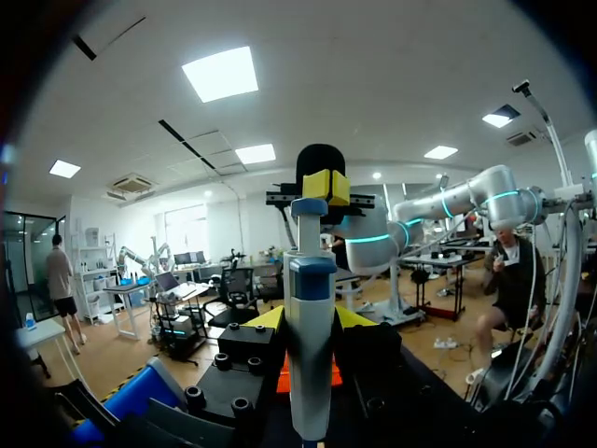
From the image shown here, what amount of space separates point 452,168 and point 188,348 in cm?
662.5

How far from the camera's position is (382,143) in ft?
10.04

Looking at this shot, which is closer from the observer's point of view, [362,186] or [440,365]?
[440,365]

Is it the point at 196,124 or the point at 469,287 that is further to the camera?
the point at 469,287

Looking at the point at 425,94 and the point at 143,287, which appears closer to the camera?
the point at 425,94

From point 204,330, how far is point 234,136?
259.4cm

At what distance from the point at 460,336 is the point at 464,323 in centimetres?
29.8

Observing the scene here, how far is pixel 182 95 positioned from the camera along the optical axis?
4.111 ft

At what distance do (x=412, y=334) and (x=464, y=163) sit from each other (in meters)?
4.87

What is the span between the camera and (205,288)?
2.02 m

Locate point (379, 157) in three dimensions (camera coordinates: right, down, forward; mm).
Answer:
(1492, -1585, 3735)

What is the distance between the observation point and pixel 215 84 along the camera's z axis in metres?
1.23

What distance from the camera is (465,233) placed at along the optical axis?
4.21 meters

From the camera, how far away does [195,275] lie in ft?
15.16

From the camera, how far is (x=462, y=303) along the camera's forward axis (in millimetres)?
2018

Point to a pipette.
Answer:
(312, 322)

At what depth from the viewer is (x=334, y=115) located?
2.18 meters

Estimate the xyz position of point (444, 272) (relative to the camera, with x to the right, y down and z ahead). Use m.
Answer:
(3.162, 0.898, 3.734)
